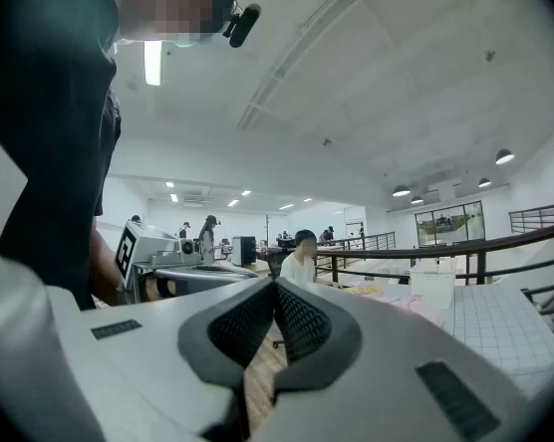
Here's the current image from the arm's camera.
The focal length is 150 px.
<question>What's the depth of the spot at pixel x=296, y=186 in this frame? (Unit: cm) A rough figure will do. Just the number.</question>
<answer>346</answer>
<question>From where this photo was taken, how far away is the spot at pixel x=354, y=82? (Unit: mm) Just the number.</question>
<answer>1731</answer>
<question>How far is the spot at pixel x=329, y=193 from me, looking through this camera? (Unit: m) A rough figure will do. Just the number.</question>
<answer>4.04</answer>
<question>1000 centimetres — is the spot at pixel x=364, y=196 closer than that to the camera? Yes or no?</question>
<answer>yes</answer>
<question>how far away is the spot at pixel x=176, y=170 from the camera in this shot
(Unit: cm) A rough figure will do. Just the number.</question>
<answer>224</answer>
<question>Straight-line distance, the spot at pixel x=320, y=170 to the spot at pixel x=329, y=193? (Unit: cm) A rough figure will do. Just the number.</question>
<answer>70</answer>
